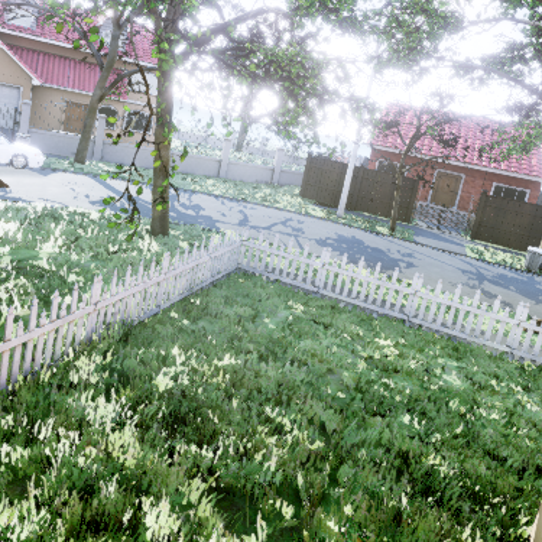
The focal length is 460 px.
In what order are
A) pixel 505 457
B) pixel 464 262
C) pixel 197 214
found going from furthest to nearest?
pixel 464 262, pixel 197 214, pixel 505 457

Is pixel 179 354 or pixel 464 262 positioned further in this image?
pixel 464 262

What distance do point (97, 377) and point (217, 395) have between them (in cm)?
147

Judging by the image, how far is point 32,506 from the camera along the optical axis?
4.03m

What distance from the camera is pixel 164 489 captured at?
4174mm

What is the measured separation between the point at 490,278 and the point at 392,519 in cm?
1402

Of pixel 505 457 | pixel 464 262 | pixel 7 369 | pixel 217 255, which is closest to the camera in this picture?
pixel 7 369

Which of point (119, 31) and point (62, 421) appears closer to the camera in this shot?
point (62, 421)

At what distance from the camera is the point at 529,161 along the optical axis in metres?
27.6

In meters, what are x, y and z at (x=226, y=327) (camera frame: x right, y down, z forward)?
(-0.78, 0.91, 8.15)

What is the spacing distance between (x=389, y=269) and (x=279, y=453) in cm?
1088

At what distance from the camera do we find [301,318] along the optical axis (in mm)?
9197

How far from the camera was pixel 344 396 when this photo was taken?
685cm

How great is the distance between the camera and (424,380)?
7.81 m

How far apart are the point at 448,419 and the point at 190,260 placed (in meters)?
4.86

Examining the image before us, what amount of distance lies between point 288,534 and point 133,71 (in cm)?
2186

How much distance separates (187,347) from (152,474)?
257cm

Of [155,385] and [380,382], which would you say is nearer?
[155,385]

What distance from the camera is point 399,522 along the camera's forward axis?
4.80 metres

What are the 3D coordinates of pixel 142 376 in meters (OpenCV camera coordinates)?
(-1.62, 1.27, 5.99)

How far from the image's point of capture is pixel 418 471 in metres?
5.63

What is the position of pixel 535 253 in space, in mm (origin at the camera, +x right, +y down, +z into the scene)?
(10797, -842, 19385)

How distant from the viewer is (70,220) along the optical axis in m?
12.2
